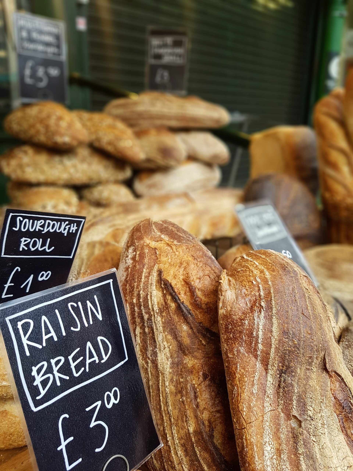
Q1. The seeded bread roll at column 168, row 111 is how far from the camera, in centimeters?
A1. 140.6 centimeters, roughly.

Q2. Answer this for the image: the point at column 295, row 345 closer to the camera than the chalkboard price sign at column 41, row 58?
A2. yes

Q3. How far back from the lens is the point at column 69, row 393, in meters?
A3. Its depth is about 0.646 meters.

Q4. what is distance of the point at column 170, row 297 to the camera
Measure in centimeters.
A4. 69.6 centimeters.

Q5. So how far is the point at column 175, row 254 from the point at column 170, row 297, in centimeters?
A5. 5.1 centimeters or so.

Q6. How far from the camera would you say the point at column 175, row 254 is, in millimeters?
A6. Close to 710 millimeters.

